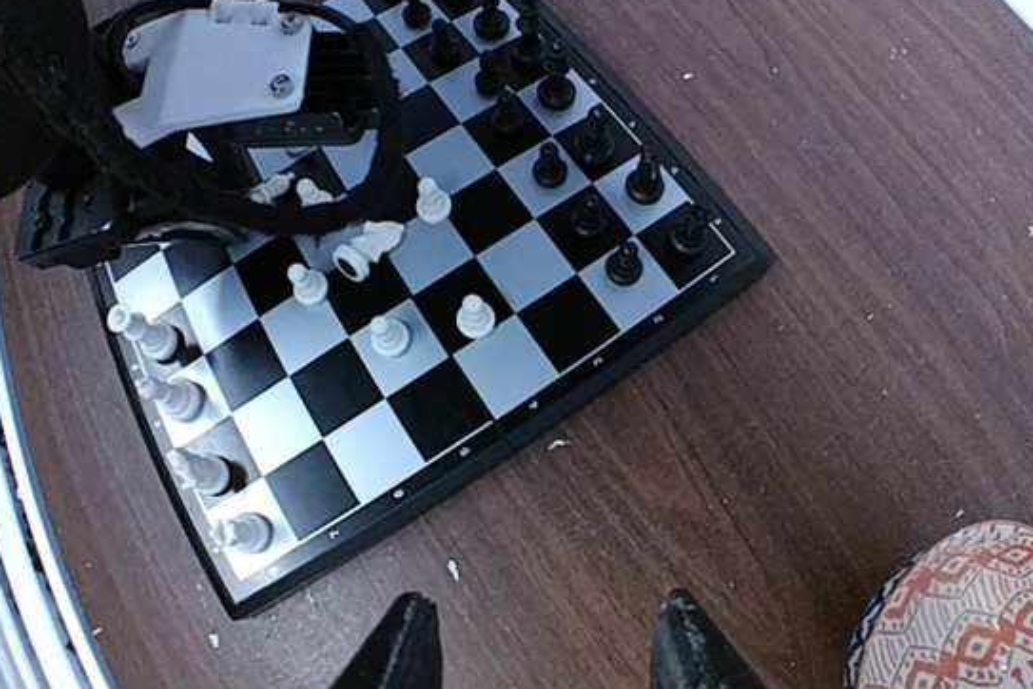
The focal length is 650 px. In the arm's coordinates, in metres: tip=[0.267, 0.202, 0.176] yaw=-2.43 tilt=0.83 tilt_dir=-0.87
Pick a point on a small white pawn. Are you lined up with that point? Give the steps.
Small white pawn: pixel (474, 318)
Spot straight below the gripper: (540, 576)
Error right in the image ≈ -0.025 m
Error up in the image ≈ 0.103 m
Image right, in the arm's axes = (cos(yaw), sin(yaw)) = (cos(-2.43), sin(-2.43)) = (-0.757, -0.653)
Image up, in the arm's axes = (-sin(yaw), cos(yaw)) = (0.653, -0.757)
Move = error right × image right + error up × image up = -0.025 × (-0.757, -0.653) + 0.103 × (0.653, -0.757) = (0.086, -0.062) m
Target = tip + move = (0.267, 0.202) + (0.086, -0.062) = (0.353, 0.140) m
Distance to move = √(0.086² + (-0.062)²) = 0.106 m
Lined up (within 0.02 m)? 0.106 ≥ 0.02, so no
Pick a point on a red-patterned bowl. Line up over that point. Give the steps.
Red-patterned bowl: pixel (969, 646)
Spot straight below the gripper: (540, 576)
Error right in the image ≈ 0.191 m
Error up in the image ≈ -0.057 m
Image right, in the arm's axes = (cos(yaw), sin(yaw)) = (cos(-2.43), sin(-2.43)) = (-0.757, -0.653)
Image up, in the arm's axes = (-sin(yaw), cos(yaw)) = (0.653, -0.757)
Move = error right × image right + error up × image up = 0.191 × (-0.757, -0.653) + (-0.057) × (0.653, -0.757) = (-0.182, -0.082) m
Target = tip + move = (0.267, 0.202) + (-0.182, -0.082) = (0.085, 0.120) m
Distance to move = √((-0.182)² + (-0.082)²) = 0.200 m
Lined up before moving (within 0.02 m)? 0.200 ≥ 0.02, so no
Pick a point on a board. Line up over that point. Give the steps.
Board: pixel (347, 440)
Spot straight below the gripper: (540, 576)
Error right in the image ≈ -0.078 m
Error up in the image ≈ 0.054 m
Image right, in the arm's axes = (cos(yaw), sin(yaw)) = (cos(-2.43), sin(-2.43)) = (-0.757, -0.653)
Image up, in the arm's axes = (-sin(yaw), cos(yaw)) = (0.653, -0.757)
Move = error right × image right + error up × image up = -0.078 × (-0.757, -0.653) + 0.054 × (0.653, -0.757) = (0.094, 0.010) m
Target = tip + move = (0.267, 0.202) + (0.094, 0.010) = (0.361, 0.212) m
Distance to move = √(0.094² + 0.010²) = 0.095 m
Lined up before moving (within 0.02 m)? 0.095 ≥ 0.02, so no
